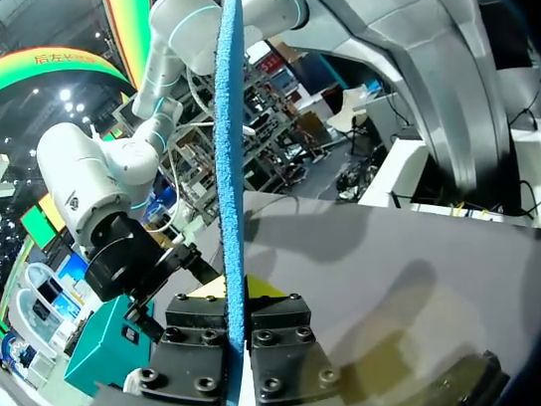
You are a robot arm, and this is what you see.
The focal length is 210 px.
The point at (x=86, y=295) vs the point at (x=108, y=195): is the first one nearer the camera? no
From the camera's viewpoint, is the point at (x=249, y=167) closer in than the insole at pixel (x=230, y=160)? no
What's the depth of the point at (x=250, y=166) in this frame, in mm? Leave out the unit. 2607
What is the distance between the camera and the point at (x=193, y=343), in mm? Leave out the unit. 61
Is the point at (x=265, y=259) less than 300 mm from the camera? no
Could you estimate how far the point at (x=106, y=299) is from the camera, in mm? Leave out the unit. 130
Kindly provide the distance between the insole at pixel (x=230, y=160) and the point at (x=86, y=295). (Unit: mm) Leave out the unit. 7065
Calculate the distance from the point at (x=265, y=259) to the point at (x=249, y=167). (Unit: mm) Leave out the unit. 2231
